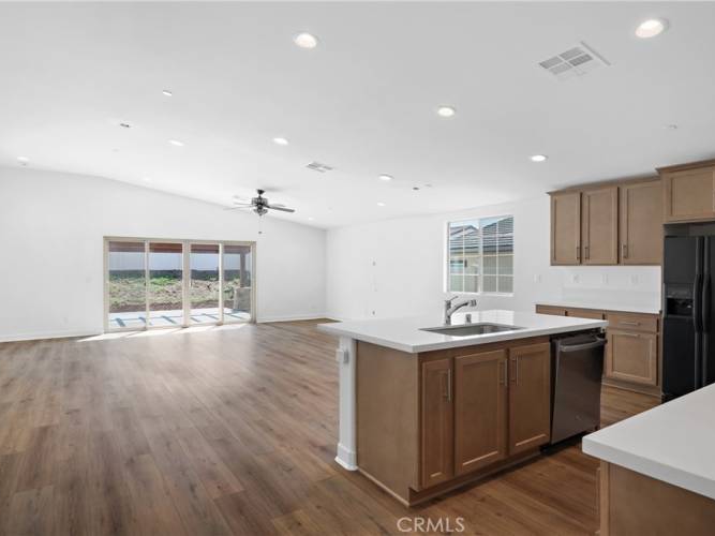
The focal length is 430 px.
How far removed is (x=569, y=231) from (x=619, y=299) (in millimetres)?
1002

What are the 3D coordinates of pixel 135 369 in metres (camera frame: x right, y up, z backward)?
(-2.87, -1.31, -5.69)

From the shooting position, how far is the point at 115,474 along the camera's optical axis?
281 centimetres

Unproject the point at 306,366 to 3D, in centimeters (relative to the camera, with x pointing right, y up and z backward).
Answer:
(-67, -130, -571)

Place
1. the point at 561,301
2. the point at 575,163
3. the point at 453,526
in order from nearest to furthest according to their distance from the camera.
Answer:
the point at 453,526 < the point at 575,163 < the point at 561,301

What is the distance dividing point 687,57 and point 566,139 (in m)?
1.41

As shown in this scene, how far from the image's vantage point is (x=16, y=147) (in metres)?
6.54

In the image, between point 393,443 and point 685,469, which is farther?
point 393,443

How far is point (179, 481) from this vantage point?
2.69 m

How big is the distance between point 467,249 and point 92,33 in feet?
19.1

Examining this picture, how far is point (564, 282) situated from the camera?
220 inches

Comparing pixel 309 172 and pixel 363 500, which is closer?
pixel 363 500

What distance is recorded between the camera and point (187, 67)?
336 cm

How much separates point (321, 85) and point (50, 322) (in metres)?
7.68

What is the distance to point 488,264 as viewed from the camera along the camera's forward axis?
6.89 metres

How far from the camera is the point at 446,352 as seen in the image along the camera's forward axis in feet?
7.91

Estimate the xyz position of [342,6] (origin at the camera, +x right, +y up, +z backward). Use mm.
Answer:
(-79, 1439, -2364)

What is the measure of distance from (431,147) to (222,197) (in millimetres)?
5844

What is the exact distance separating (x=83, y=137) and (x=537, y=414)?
6387mm

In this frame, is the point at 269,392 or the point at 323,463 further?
the point at 269,392

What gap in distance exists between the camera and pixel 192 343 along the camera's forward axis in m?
7.56

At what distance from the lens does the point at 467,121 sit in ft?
11.9

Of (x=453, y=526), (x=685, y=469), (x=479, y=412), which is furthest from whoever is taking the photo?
(x=479, y=412)
